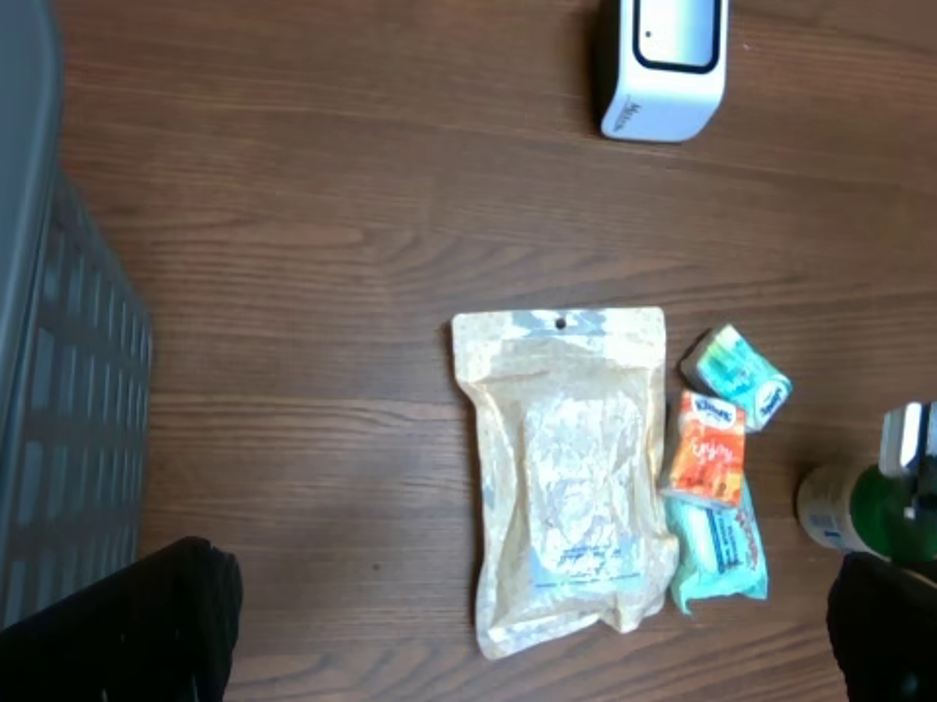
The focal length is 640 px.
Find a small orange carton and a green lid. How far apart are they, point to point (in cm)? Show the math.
Small orange carton: at (705, 476), depth ≈ 43.6 cm
Green lid: at (908, 539), depth ≈ 41.4 cm
Difference in the image plane ≈ 13.4 cm
Depth difference = 43.6 - 41.4 = 2.2 cm
Distance = √(difference in the image plane² + depth difference²) = √(13.4² + 2.2²) = 13.6 cm
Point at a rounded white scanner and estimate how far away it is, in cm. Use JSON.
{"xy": [662, 38], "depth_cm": 46.7}
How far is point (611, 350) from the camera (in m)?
0.46
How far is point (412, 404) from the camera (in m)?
0.44
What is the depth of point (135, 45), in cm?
43.5
